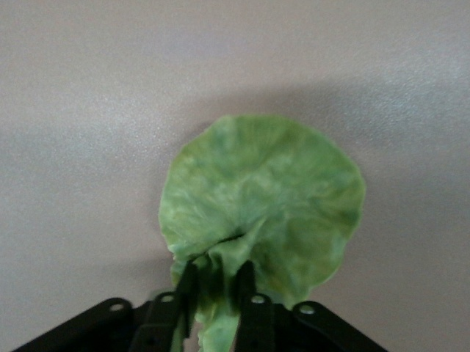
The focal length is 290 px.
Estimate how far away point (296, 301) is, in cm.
14.2
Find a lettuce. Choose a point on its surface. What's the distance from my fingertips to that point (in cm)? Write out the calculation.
Where the fingertips would meet: pixel (219, 286), depth: about 16.4 cm
Lettuce: pixel (272, 199), depth: about 13.8 cm
Forward = object depth - fingertip depth = 13.8 - 16.4 = -2.6 cm
Right of the fingertips: about 2.7 cm
Down from the fingertips: about -5.3 cm
Distance = sqrt(forward^2 + right^2 + down^2) = sqrt((-2.6)^2 + 2.7^2 + (-5.3)^2) = 6.5 cm
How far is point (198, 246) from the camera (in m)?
0.142
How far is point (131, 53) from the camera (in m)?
0.140
